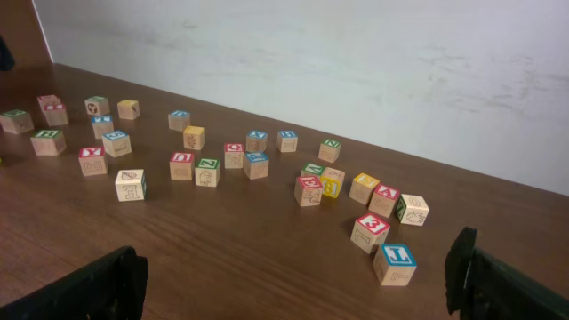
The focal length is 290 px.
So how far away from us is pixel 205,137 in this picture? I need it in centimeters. 55.9cm.
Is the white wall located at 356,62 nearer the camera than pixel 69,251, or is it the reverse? Pixel 69,251.
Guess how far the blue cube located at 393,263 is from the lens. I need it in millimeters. 287mm.
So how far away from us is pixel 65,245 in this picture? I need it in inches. 11.8in.
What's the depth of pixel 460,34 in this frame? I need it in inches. 18.8in.
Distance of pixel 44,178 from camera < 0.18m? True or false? False.
